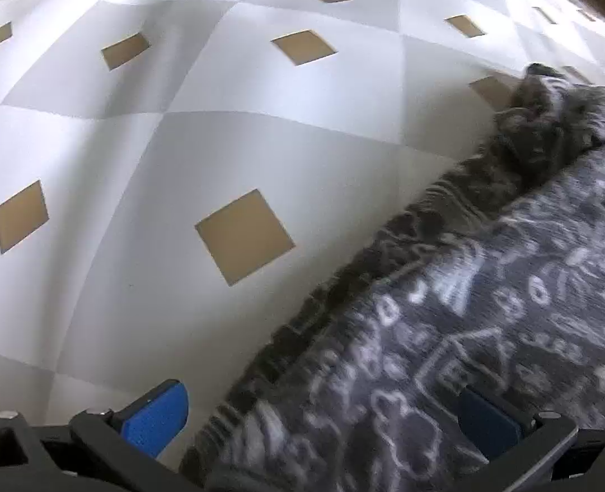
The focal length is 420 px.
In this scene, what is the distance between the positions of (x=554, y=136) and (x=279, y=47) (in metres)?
0.221

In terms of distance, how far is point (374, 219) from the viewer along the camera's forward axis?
0.789ft

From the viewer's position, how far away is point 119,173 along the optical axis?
0.825 feet

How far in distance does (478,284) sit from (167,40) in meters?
0.331

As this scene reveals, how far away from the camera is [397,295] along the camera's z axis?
17.1cm

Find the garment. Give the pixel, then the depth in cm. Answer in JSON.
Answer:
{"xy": [515, 302], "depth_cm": 18.4}

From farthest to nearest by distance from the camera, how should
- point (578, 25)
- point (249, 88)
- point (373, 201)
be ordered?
1. point (578, 25)
2. point (249, 88)
3. point (373, 201)

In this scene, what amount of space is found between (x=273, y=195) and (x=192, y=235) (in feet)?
0.170

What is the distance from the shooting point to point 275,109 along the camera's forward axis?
28.0 centimetres

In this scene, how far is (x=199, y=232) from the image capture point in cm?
22.5

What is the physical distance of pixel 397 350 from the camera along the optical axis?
0.553ft

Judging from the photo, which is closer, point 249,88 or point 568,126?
point 568,126

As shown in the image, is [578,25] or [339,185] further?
[578,25]

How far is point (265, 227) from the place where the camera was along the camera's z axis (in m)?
0.230

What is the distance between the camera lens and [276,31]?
1.105 feet

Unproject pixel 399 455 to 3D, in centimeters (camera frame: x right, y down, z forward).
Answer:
(3.9, 8.4, 15.2)

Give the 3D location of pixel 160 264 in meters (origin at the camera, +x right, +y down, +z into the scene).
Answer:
(-0.075, 0.009, 0.215)

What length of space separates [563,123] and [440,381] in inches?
7.54

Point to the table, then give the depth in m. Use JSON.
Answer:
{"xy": [95, 179], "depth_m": 0.256}
